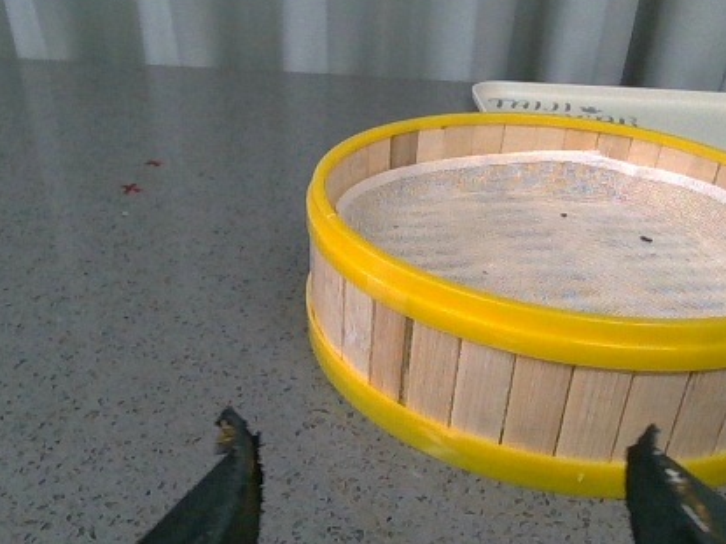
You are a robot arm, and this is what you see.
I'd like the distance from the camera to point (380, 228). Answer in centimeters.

About 33.4 centimeters.

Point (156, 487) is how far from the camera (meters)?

About 0.224 meters.

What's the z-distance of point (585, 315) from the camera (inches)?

About 8.0 inches.

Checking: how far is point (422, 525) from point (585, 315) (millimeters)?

About 82 millimeters.

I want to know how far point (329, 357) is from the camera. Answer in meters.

About 0.271 meters.

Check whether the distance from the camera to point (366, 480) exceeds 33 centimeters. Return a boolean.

False

